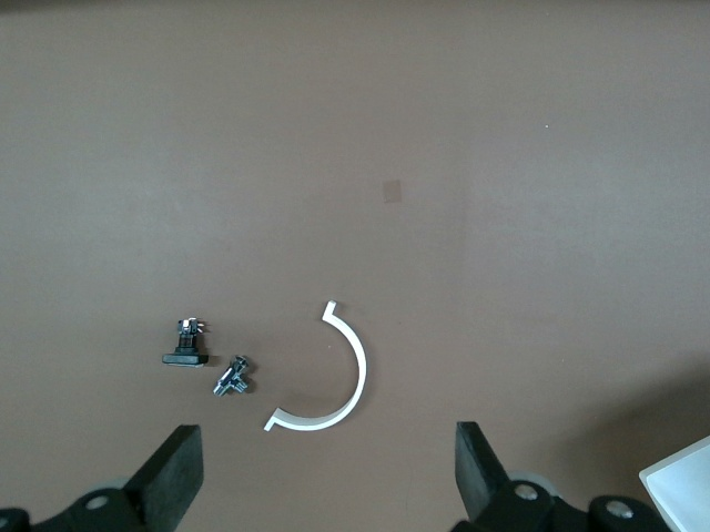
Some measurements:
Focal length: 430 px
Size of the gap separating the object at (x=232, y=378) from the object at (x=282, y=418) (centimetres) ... 4.7
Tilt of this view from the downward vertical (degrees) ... 6
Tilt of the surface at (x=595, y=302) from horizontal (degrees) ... 0
